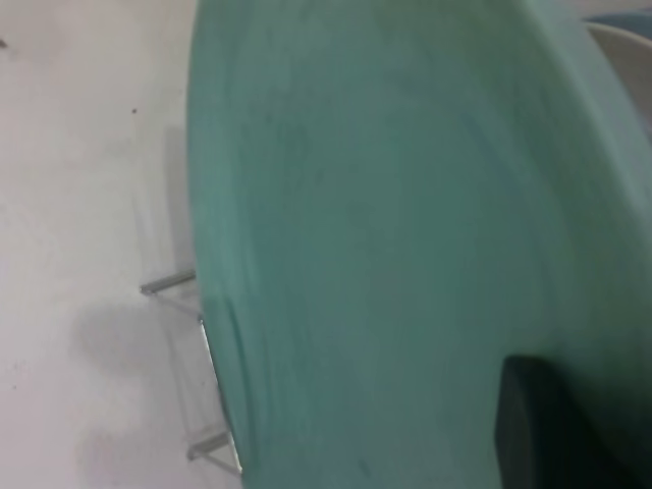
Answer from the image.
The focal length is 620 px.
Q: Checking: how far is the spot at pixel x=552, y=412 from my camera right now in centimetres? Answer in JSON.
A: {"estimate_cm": 10.2}
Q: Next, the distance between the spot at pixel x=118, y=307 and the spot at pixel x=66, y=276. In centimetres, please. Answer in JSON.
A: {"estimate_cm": 2.8}
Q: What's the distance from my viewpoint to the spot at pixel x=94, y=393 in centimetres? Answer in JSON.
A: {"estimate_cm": 30.1}
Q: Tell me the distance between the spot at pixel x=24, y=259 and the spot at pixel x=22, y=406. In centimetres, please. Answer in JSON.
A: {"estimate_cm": 6.8}
